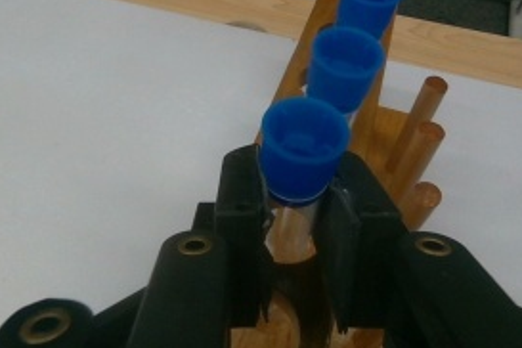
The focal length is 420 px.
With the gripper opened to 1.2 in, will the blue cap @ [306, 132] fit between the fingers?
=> yes
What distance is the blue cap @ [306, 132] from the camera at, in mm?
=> 69 mm
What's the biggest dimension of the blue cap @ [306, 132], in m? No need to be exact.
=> 0.02 m
